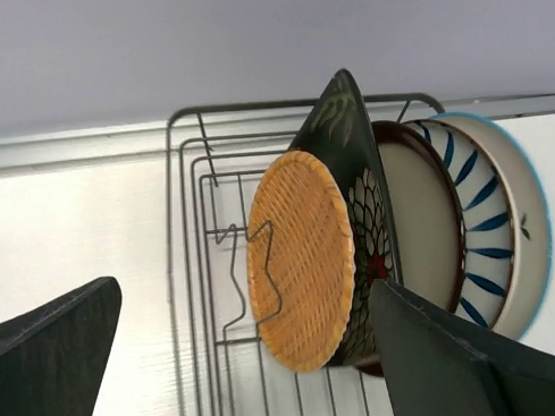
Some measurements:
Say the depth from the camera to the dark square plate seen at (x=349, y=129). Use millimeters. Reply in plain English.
Around 317mm.

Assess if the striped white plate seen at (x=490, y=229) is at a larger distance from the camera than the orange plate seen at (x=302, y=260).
nope

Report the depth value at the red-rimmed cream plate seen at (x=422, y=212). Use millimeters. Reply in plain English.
I'd estimate 305mm.

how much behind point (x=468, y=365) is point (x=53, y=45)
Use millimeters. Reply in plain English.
288mm.

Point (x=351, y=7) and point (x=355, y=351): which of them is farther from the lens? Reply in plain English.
I think point (x=351, y=7).

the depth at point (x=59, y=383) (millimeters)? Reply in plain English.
It's roughly 102mm from the lens.

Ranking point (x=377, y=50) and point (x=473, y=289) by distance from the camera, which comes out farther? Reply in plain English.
Farther: point (x=377, y=50)

